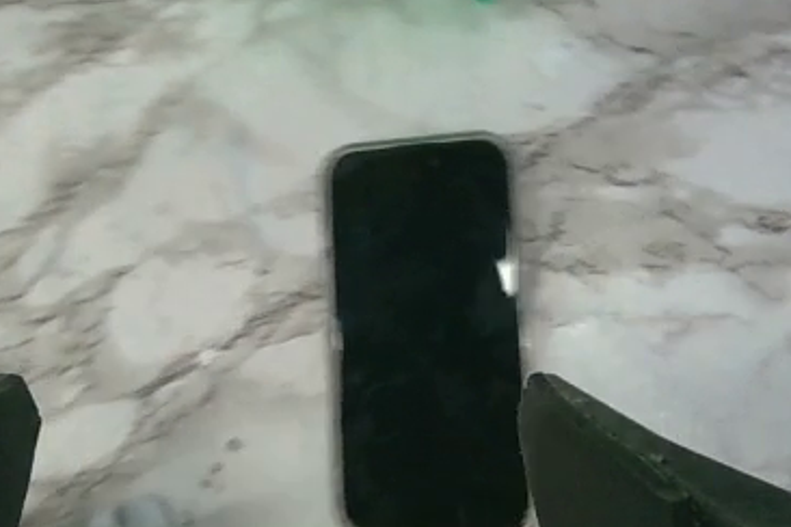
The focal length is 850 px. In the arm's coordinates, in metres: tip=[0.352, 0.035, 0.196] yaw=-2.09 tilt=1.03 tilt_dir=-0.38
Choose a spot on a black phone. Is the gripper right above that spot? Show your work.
Black phone: at (420, 210)
Where the gripper would land: (404, 404)
Offset right in the image ≈ 0.009 m
Offset up in the image ≈ 0.072 m
Image right, in the arm's axes = (cos(yaw), sin(yaw)) = (cos(-2.09), sin(-2.09)) = (-0.496, -0.868)
Image up, in the arm's axes = (-sin(yaw), cos(yaw)) = (0.868, -0.496)
Move = offset right × image right + offset up × image up = 0.009 × (-0.496, -0.868) + 0.072 × (0.868, -0.496) = (0.058, -0.044) m
Target = tip + move = (0.352, 0.035) + (0.058, -0.044) = (0.410, -0.009) m
Length of the move = √(0.058² + (-0.044)²) = 0.073 m
Lined up (within 0.02 m)? 0.073 ≥ 0.02, so no
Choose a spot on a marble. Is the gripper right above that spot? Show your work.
Marble: at (46, 178)
Where the gripper would land: (404, 404)
Offset right in the image ≈ -0.153 m
Offset up in the image ≈ 0.101 m
Image right, in the arm's axes = (cos(yaw), sin(yaw)) = (cos(-2.09), sin(-2.09)) = (-0.496, -0.868)
Image up, in the arm's axes = (-sin(yaw), cos(yaw)) = (0.868, -0.496)
Move = offset right × image right + offset up × image up = -0.153 × (-0.496, -0.868) + 0.101 × (0.868, -0.496) = (0.164, 0.083) m
Target = tip + move = (0.352, 0.035) + (0.164, 0.083) = (0.516, 0.118) m
Length of the move = √(0.164² + 0.083²) = 0.184 m
Lined up (within 0.02 m)? 0.184 ≥ 0.02, so no
